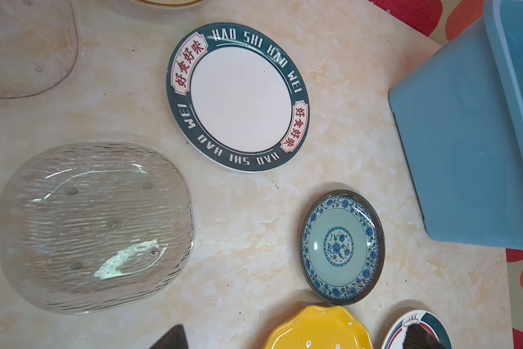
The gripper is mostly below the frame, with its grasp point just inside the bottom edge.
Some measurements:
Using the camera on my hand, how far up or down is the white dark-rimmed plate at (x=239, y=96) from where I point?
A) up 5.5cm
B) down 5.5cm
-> A
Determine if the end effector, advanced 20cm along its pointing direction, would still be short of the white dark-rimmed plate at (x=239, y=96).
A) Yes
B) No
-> A
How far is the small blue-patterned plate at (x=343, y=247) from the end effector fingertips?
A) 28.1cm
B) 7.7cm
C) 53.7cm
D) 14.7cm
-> A
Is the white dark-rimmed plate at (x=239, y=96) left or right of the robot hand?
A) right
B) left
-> B
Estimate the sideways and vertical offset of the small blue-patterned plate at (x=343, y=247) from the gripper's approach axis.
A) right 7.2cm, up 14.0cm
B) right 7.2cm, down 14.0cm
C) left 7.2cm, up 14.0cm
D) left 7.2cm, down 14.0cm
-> B
